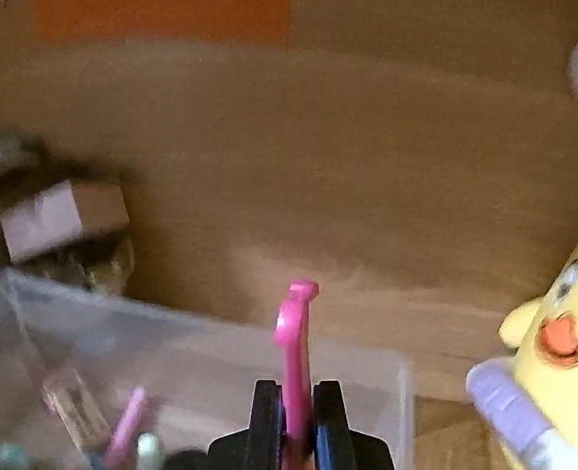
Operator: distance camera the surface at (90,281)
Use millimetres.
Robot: 319 mm
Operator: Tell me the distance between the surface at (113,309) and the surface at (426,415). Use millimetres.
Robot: 218 mm
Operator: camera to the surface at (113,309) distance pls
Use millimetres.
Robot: 271 mm
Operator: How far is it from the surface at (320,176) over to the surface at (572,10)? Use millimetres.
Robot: 207 mm
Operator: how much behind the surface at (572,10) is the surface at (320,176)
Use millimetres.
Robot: 88 mm
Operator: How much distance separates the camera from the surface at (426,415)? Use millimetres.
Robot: 309 mm
